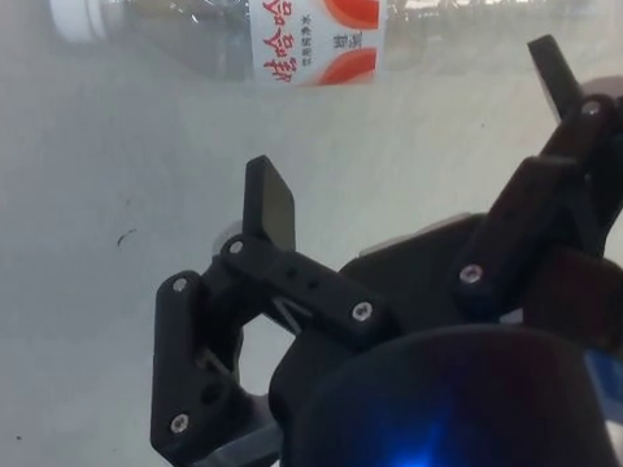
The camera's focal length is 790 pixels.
> What is the depth value of the spot at pixel (347,200) (centimetres)? Digits only.
42.0
> What is the distance between the camera and the spot at pixel (125,230) (centimetres)? Digits only.
42.6
> Is the camera more than 30 centimeters away from the spot at pixel (160,465)? True or false?
true
> Is the spot at pixel (109,251) or the spot at pixel (94,14) the nearer one?
spot at pixel (94,14)
> Is the spot at pixel (81,27) more remote from the camera than the spot at pixel (113,90)? True or false?
false
> need distance the spot at pixel (113,90) to the spot at pixel (160,465)
Report lengths in centimetres. Digits only.
32.4
